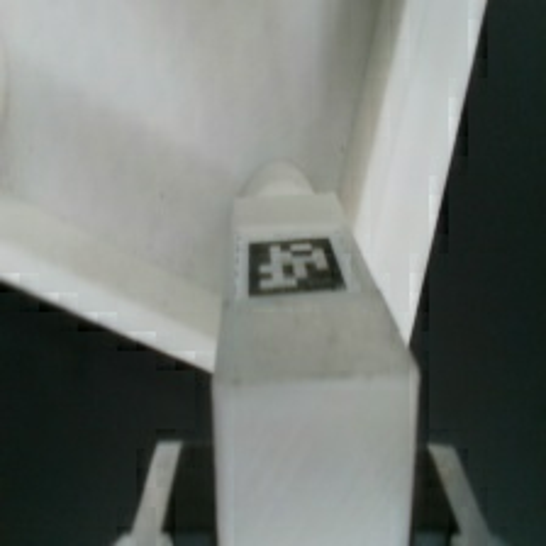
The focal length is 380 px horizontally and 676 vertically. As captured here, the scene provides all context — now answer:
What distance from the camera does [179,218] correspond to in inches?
5.69

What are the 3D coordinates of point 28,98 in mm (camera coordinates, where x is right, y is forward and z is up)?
(-86, 133, 33)

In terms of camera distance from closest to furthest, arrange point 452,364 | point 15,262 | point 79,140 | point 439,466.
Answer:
1. point 439,466
2. point 15,262
3. point 79,140
4. point 452,364

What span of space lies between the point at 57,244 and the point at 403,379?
11.9 centimetres

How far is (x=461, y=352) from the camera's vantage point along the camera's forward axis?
163 millimetres

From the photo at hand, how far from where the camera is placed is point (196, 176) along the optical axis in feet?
0.469

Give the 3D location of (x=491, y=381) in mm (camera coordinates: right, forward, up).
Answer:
(92, 166, -27)

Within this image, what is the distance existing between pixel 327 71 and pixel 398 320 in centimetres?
5.7

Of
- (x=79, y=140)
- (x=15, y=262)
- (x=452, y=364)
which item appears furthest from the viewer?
(x=452, y=364)

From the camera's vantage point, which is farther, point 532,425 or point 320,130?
point 532,425

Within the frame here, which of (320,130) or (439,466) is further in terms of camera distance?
(320,130)

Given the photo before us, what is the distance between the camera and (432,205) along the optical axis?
124mm

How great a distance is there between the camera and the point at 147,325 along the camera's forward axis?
0.399 feet

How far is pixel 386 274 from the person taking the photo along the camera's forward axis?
12.6 centimetres

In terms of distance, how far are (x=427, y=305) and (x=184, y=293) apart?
9.8 centimetres

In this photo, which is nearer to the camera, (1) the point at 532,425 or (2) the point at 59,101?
(2) the point at 59,101

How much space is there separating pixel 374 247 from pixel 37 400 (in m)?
0.132

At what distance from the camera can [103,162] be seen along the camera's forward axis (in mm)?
139

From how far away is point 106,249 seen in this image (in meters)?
0.141

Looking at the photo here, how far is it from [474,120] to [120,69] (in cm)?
13.2

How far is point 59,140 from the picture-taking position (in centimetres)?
13.6

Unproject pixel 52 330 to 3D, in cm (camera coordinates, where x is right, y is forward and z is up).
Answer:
(-8.6, 14.7, -1.3)

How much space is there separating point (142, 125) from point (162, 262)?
0.029 metres
